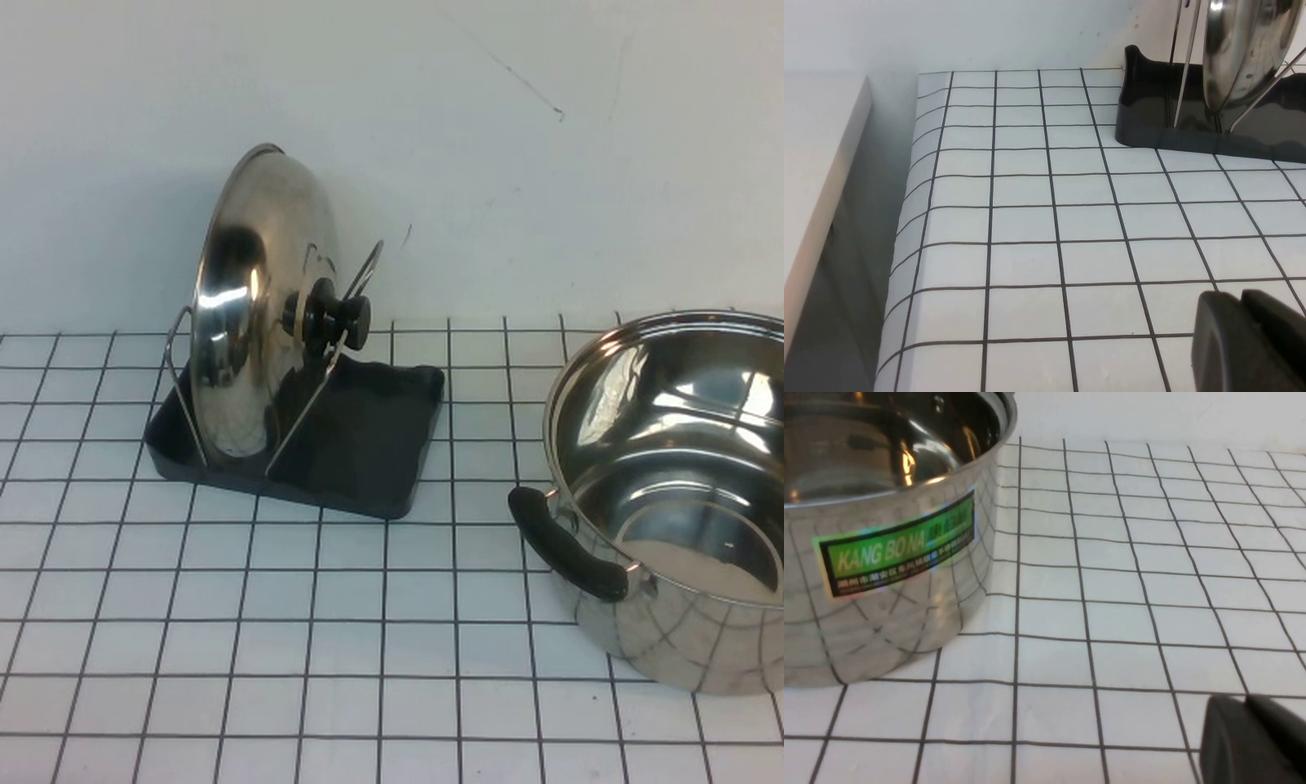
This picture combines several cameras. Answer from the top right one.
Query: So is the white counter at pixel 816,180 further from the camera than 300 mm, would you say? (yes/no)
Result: yes
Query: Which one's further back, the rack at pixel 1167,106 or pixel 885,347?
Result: the rack at pixel 1167,106
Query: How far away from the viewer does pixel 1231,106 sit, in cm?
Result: 41 cm
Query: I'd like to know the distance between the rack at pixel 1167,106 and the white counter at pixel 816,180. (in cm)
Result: 34 cm
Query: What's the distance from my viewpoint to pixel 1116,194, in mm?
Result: 388 mm
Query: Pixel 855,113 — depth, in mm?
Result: 494 mm
